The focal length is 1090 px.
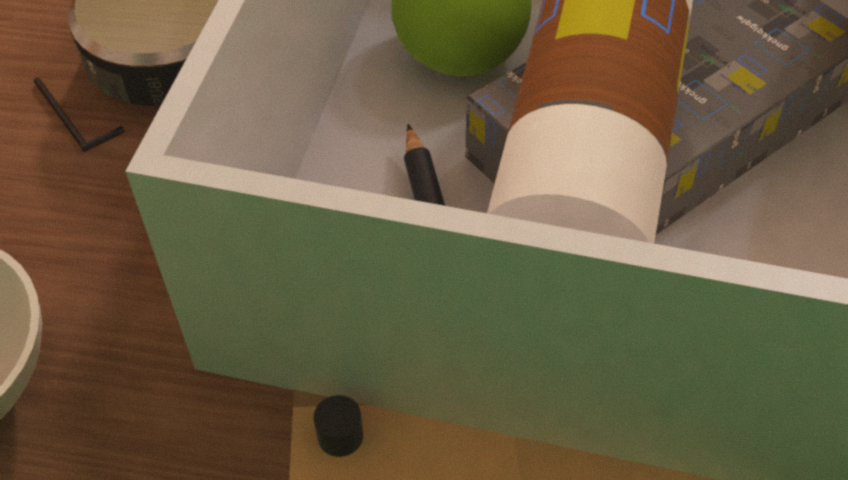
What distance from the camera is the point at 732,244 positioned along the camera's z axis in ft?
1.533

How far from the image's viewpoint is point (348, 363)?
403 mm

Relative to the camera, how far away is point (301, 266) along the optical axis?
36.0 cm

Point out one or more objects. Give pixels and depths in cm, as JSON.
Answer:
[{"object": "hex key", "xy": [70, 125], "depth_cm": 51.6}]

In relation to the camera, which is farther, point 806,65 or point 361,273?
point 806,65

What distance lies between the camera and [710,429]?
0.378 m

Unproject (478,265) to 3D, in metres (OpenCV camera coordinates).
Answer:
(0.017, 0.008, 0.336)

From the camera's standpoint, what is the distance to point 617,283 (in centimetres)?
32.6

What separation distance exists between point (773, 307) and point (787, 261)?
154 millimetres

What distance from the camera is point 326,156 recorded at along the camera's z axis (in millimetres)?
502

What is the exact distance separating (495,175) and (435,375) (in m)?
0.122

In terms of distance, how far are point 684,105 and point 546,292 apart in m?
0.161

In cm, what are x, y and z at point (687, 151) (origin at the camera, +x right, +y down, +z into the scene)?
(10.8, -3.6, 44.6)

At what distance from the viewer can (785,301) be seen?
313mm

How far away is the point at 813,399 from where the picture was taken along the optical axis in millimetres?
348

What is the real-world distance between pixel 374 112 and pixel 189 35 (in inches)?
3.64

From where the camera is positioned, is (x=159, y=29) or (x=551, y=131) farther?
(x=159, y=29)

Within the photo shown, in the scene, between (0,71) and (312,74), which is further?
(0,71)
